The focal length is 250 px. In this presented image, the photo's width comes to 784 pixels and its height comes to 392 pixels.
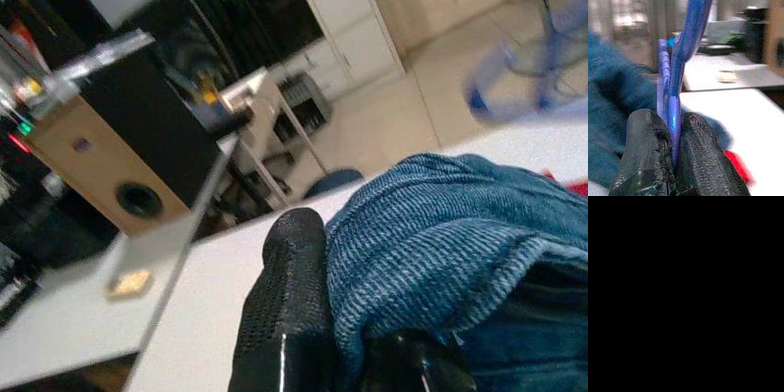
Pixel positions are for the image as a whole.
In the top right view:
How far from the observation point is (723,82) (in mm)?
944

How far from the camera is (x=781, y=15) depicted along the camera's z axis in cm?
96.3

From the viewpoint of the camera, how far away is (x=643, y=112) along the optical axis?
3.30 inches

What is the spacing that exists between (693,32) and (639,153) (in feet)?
0.115

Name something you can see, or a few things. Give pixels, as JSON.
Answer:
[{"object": "blue plastic hanger", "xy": [689, 34]}]

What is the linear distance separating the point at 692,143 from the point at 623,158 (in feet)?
0.067

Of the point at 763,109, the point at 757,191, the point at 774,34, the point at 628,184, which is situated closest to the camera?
the point at 628,184

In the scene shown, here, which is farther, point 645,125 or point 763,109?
point 763,109

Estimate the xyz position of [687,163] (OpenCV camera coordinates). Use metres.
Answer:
(0.000, 0.018, 0.067)

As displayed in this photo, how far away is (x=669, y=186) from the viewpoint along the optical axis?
0.060 m

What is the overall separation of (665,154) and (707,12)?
3.8cm

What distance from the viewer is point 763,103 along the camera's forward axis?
76.2 centimetres

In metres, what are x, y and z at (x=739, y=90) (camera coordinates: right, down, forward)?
(0.180, -0.026, 0.879)

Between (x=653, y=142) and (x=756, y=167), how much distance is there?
42.6 cm

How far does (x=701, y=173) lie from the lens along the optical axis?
0.208ft

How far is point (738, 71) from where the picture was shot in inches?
42.18

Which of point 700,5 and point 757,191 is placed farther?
point 757,191

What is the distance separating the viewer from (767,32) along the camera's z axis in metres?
1.124
